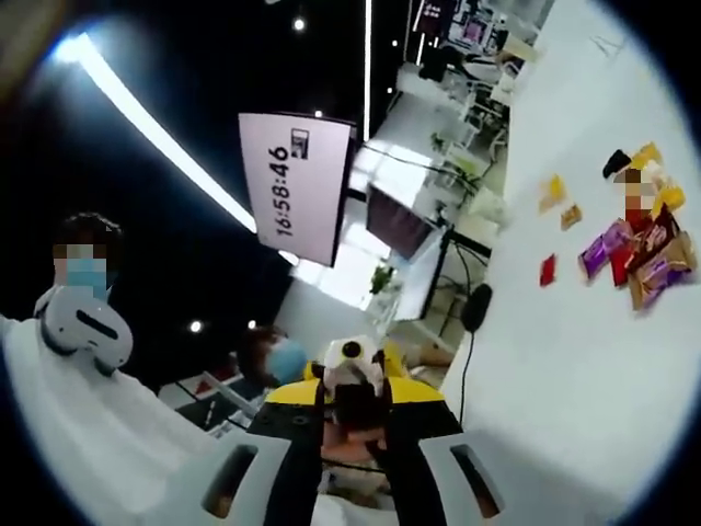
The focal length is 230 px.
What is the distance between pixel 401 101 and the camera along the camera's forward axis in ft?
13.69

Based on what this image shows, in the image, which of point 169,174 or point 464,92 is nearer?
point 169,174

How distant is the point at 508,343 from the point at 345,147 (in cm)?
54.2

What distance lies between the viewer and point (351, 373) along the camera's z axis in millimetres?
238

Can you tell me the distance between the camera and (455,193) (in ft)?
12.81

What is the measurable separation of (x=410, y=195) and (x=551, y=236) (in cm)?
448.6

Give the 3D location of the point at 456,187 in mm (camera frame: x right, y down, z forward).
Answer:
(1897, -1577, 3853)

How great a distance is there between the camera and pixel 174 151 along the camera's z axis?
109.0cm

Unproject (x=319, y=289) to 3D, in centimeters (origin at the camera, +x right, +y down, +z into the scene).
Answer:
(-67.8, 33.8, 441.2)

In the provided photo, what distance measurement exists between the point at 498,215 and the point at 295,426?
526mm

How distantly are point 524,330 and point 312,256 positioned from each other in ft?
2.63

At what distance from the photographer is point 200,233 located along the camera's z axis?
2.39 meters

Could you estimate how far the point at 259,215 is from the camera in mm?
812

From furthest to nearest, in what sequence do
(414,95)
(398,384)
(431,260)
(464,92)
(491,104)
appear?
(414,95), (464,92), (491,104), (431,260), (398,384)

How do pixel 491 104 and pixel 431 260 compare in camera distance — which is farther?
pixel 491 104

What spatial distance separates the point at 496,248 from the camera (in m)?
0.45

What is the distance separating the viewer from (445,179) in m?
3.81

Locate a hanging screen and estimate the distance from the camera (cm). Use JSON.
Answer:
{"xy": [292, 189], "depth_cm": 66.9}
